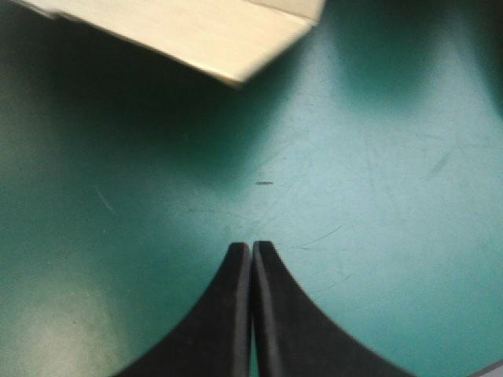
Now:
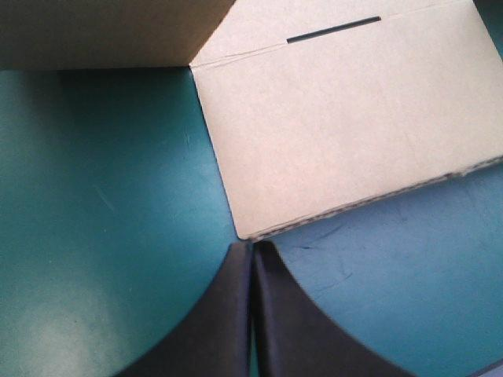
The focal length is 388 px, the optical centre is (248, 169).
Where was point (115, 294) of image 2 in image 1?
[115, 295]
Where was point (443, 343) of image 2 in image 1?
[443, 344]
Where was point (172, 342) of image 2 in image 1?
on the gripper
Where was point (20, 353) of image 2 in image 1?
[19, 354]
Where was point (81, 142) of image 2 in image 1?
[80, 142]
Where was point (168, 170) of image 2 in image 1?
[168, 171]
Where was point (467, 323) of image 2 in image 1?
[467, 324]
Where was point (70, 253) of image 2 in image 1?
[69, 254]
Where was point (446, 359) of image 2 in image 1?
[446, 360]
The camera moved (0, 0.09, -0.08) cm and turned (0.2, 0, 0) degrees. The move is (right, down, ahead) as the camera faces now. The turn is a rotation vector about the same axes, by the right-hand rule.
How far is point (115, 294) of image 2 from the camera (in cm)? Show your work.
In image 1: (115, 295)
Lens distortion: small
Without the rotation = (115, 295) rotated by (-0.2, 0, 0) degrees = (115, 296)
Shift in y = 296 - 294 = 2 px, too small to triangulate
Depth ≈ 19.9 cm
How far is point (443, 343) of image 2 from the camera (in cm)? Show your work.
In image 1: (443, 344)
Lens distortion: small
Without the rotation = (443, 344) rotated by (-0.2, 0, 0) degrees = (443, 346)
Shift in y = 346 - 343 = 3 px, too small to triangulate
Depth ≈ 19.6 cm
